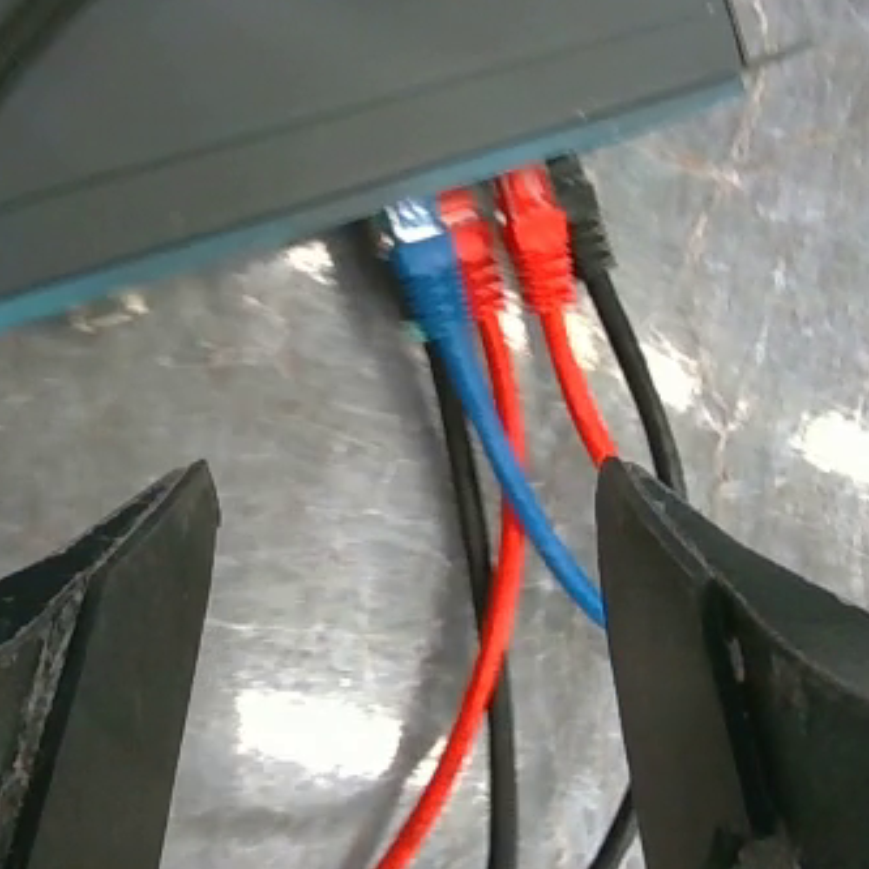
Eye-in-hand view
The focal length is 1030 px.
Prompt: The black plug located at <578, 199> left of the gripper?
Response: no

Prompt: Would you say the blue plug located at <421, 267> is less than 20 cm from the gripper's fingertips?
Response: yes

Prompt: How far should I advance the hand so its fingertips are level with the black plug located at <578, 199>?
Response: About 10.3 cm.

